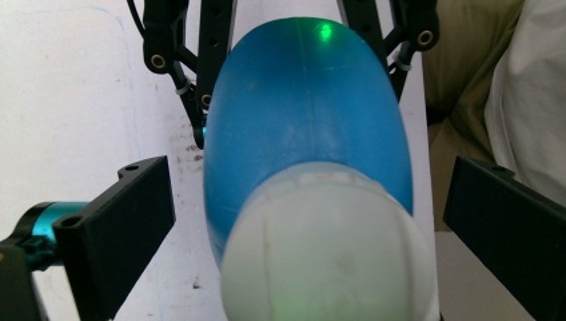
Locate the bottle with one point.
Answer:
(307, 106)

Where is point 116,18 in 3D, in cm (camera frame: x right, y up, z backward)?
(-16.8, 14.4, -29.1)

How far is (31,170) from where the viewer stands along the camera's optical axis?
0.968ft

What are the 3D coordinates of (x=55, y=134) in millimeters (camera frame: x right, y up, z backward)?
(-233, 27, -294)

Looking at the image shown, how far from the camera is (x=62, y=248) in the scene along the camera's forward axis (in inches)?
2.27

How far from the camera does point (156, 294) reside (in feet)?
0.996

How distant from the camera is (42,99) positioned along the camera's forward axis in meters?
0.292

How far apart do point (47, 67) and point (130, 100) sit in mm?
89

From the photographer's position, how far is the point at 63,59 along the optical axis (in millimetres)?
291

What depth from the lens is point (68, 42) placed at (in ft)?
0.954

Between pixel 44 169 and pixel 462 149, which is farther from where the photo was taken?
pixel 462 149

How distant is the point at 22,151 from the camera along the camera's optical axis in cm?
29.4

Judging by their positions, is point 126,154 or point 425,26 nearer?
point 425,26

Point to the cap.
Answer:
[327, 246]

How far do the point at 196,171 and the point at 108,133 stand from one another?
98 millimetres

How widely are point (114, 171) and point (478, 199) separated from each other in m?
0.314

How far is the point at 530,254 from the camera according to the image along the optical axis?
68 millimetres

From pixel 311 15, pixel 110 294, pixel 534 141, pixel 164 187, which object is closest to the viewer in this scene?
pixel 110 294

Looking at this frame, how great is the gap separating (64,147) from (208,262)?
18.9 cm
